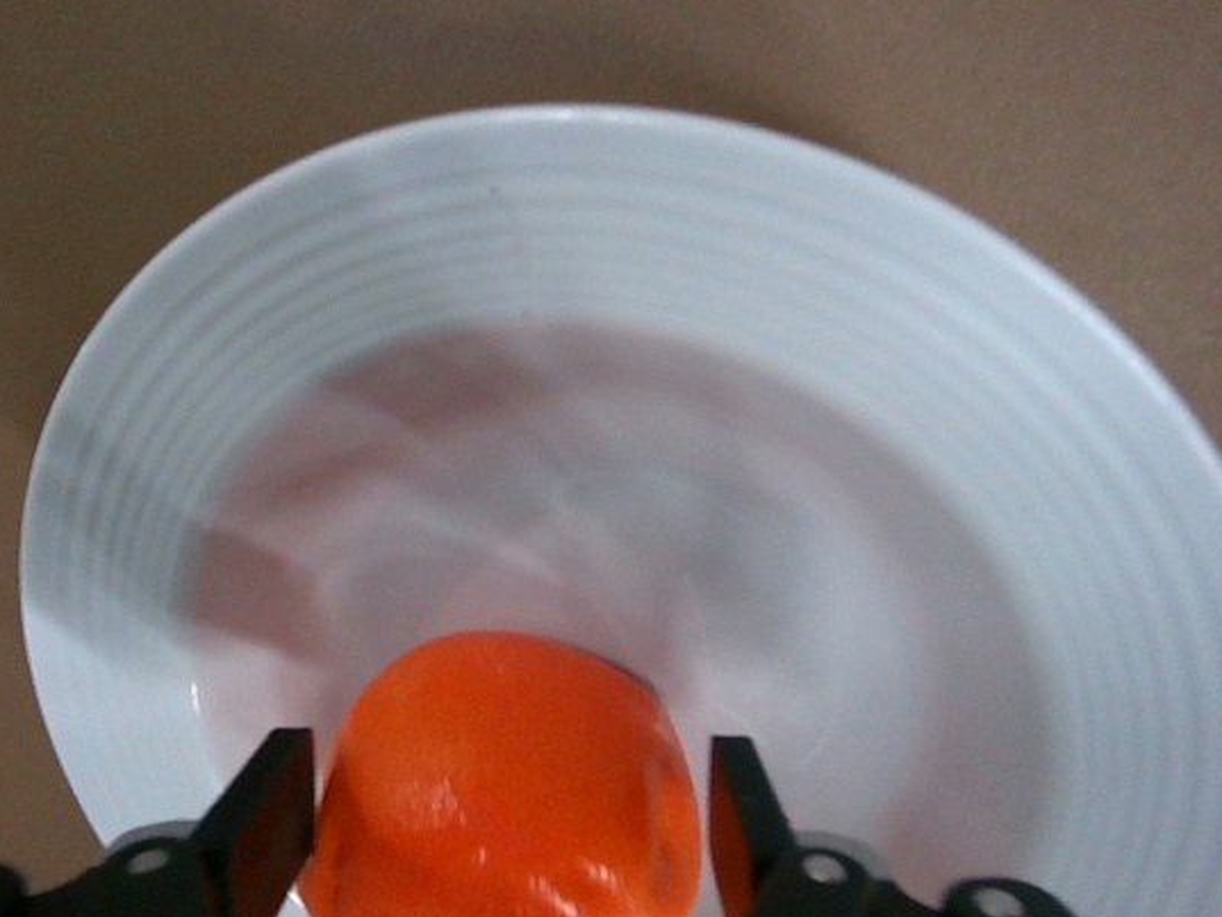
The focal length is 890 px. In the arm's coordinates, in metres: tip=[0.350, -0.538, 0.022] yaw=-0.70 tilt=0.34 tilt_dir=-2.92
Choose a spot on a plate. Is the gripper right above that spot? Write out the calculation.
Plate: pixel (970, 415)
Where the gripper would land: (511, 800)
Offset right in the picture ≈ 0.069 m
Offset up in the picture ≈ 0.078 m
Picture right, in the arm's axes = (cos(yaw), sin(yaw)) = (cos(-0.70), sin(-0.70)) = (0.765, -0.644)
Picture up, in the arm's axes = (-sin(yaw), cos(yaw)) = (0.644, 0.765)
Move = offset right × picture right + offset up × picture up = 0.069 × (0.765, -0.644) + 0.078 × (0.644, 0.765) = (0.103, 0.015) m
New position = tip + move = (0.350, -0.538) + (0.103, 0.015) = (0.453, -0.523) m
Length of the move = √(0.103² + 0.015²) = 0.104 m
Lined up (within 0.02 m)? 0.104 ≥ 0.02, so no
